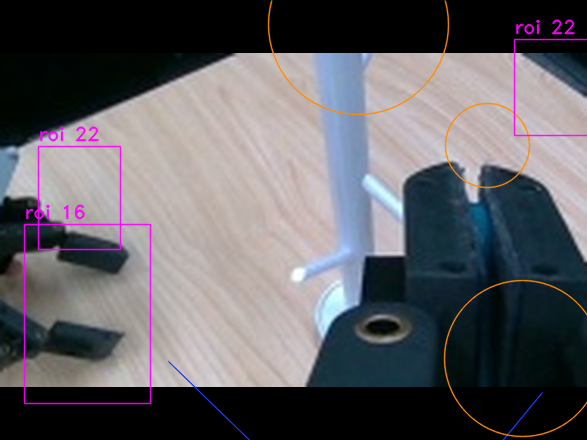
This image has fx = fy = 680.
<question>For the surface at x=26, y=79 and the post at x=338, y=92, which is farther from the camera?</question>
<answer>The surface at x=26, y=79</answer>
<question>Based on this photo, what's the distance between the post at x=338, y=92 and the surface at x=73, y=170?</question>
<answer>34.0 centimeters</answer>
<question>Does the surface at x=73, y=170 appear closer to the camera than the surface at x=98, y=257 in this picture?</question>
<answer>Nope</answer>
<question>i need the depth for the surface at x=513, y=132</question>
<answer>51.6 centimeters</answer>
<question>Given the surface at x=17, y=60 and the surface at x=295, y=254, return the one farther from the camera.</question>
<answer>The surface at x=17, y=60</answer>
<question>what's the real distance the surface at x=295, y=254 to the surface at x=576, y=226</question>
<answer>19.6 centimeters</answer>
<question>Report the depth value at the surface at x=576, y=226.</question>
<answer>44.9 centimeters</answer>
